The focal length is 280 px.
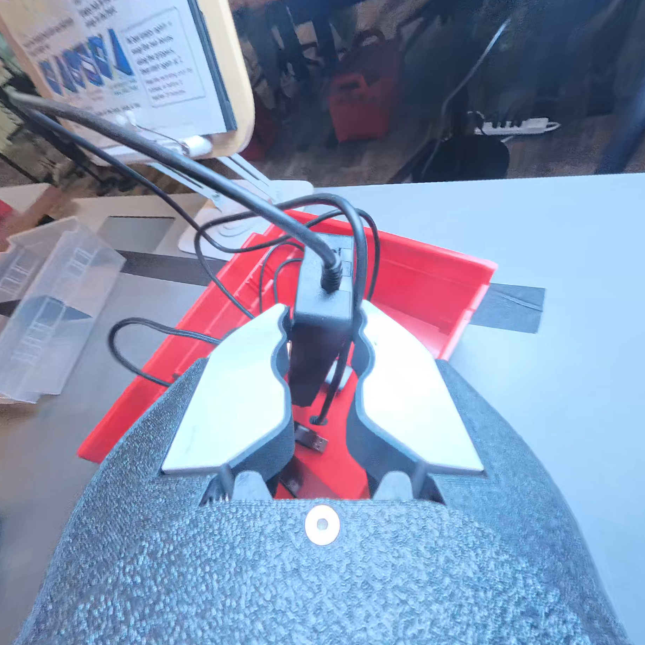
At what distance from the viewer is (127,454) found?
0.212ft

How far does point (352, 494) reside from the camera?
0.780ft

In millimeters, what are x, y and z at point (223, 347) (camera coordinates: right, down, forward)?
(-34, 9, 98)

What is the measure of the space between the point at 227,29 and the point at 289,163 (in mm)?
1809

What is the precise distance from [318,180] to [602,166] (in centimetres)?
150.4

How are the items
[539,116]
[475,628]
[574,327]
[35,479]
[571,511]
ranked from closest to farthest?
[475,628], [571,511], [574,327], [35,479], [539,116]

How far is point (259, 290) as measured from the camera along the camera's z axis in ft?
0.983

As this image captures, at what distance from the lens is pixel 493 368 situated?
0.796 feet

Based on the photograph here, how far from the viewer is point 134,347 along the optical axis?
43.0 centimetres

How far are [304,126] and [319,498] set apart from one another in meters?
2.276

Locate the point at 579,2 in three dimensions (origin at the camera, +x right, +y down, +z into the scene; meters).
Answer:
(1.095, -1.364, 1.232)

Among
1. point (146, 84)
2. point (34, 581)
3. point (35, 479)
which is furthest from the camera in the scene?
point (35, 479)

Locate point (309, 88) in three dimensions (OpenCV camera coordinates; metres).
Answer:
(-0.102, -1.772, 2.174)

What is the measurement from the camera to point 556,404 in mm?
216

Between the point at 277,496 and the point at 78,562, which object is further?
the point at 277,496

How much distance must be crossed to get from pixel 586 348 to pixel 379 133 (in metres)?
1.715

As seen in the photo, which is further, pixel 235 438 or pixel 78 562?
pixel 235 438

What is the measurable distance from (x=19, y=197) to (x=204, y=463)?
1215mm

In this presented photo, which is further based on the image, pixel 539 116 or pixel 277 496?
pixel 539 116

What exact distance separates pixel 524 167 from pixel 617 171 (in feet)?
3.599

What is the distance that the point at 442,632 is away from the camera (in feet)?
0.125

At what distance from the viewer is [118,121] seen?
12.45 inches

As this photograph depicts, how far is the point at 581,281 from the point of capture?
24.9cm
